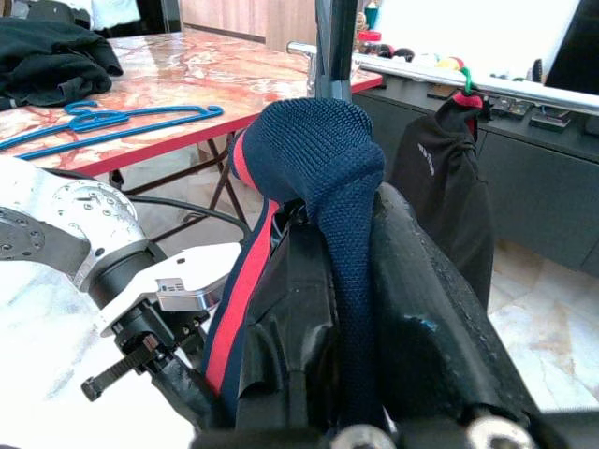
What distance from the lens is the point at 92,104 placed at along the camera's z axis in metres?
0.651

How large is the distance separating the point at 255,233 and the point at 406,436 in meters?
0.079

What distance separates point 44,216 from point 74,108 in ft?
1.610

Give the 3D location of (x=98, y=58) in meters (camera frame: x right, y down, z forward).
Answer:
(-0.412, -0.331, 0.756)

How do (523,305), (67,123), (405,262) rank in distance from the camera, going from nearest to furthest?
(405,262) → (67,123) → (523,305)

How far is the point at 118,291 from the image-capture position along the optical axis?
0.800 ft

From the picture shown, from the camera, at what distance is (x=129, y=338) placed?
0.741ft

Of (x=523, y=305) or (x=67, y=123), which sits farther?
(x=523, y=305)

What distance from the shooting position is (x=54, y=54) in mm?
673

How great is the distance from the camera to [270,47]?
1257 mm

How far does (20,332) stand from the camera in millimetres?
1121

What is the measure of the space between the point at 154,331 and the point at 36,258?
3.80 inches

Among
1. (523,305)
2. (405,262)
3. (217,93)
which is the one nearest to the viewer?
(405,262)

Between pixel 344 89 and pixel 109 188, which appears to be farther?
pixel 109 188

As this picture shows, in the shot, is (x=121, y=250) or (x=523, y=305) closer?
(x=121, y=250)

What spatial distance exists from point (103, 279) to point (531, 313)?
1218 mm

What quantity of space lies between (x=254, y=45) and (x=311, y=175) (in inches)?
48.67

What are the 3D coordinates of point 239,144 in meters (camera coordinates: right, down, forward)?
(-0.017, -0.021, 0.102)

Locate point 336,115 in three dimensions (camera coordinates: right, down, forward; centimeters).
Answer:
(0.7, -2.1, 7.5)

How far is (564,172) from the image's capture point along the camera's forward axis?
2.889 feet

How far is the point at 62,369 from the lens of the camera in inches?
40.25

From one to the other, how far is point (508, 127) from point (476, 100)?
0.550 m

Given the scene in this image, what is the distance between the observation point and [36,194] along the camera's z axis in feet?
0.796
